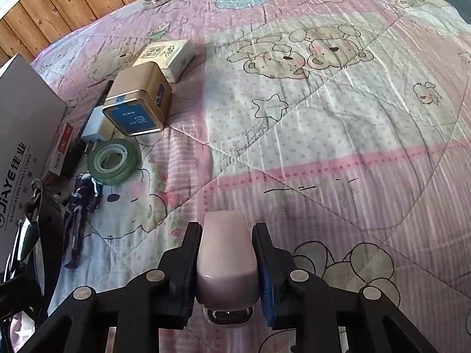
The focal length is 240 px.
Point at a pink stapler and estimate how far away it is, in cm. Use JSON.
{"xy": [225, 255], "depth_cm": 9.0}
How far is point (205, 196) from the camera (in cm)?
17.5
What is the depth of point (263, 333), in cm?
12.0
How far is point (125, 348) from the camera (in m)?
0.045
